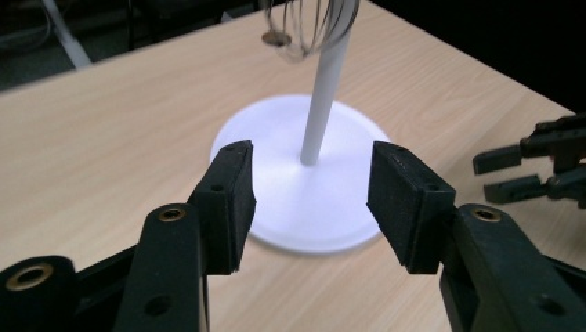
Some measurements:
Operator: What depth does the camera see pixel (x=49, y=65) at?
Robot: 1314 mm
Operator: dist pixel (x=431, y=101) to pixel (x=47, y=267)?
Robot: 457 mm
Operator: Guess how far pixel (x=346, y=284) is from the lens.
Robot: 262 mm
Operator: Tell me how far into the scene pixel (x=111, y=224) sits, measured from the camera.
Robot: 273 mm
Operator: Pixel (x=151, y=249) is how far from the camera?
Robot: 61 mm
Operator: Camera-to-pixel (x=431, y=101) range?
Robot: 427 mm
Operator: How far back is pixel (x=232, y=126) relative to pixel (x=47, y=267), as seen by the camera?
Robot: 285 mm
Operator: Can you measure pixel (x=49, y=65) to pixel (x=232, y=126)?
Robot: 1455 mm
